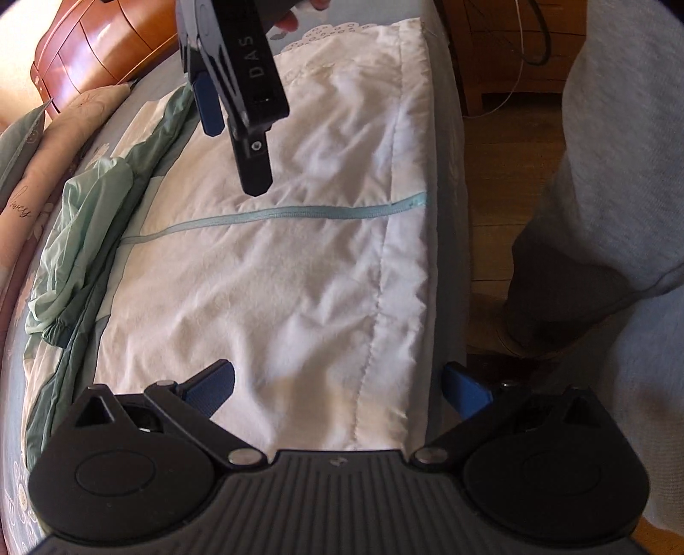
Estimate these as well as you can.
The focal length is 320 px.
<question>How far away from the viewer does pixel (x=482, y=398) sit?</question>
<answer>The distance between the lens and pixel (x=482, y=398) is 0.100 meters.</answer>
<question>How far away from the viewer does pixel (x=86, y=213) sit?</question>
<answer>The distance between the lens and pixel (x=86, y=213) is 0.236 meters.</answer>
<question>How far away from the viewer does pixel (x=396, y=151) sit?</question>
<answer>The distance between the lens and pixel (x=396, y=151) is 0.176 meters.</answer>
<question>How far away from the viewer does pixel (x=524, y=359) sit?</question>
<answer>The distance between the lens and pixel (x=524, y=359) is 0.429 meters.</answer>
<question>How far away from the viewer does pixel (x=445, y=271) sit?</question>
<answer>The distance between the lens and pixel (x=445, y=271) is 0.154 meters.</answer>
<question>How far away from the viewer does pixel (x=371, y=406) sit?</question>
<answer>The distance between the lens and pixel (x=371, y=406) is 0.127 meters.</answer>
